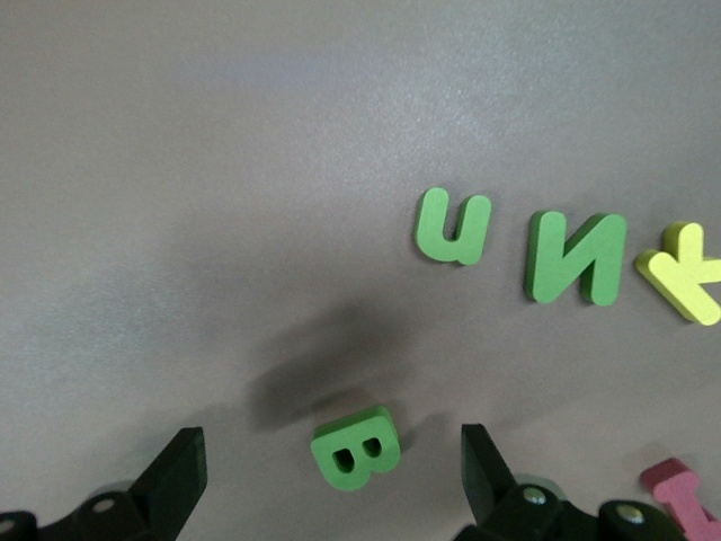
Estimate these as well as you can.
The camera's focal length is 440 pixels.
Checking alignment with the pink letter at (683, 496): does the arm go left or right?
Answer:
Hmm, right.
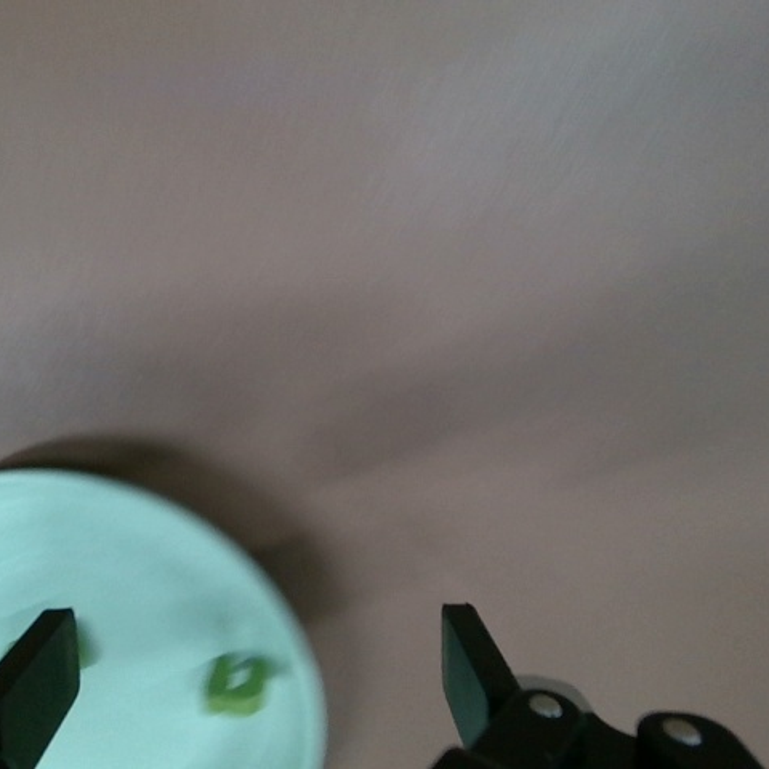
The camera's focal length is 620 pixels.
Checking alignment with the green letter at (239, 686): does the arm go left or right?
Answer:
Hmm, left.
